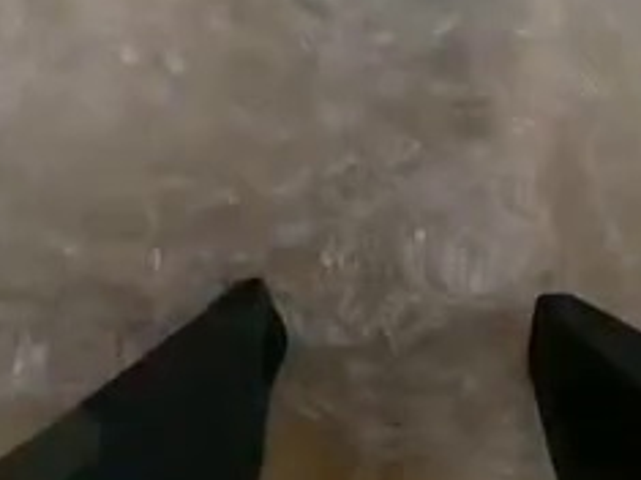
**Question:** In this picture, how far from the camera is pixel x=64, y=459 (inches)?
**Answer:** 2.6 in

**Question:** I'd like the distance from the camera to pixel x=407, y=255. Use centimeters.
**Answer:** 9.0 cm

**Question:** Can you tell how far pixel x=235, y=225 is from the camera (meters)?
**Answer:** 0.090 m

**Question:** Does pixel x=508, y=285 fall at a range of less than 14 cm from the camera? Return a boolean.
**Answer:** True

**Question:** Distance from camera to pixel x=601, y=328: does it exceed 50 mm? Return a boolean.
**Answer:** True

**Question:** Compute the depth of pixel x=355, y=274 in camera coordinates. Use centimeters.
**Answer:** 9.0 cm

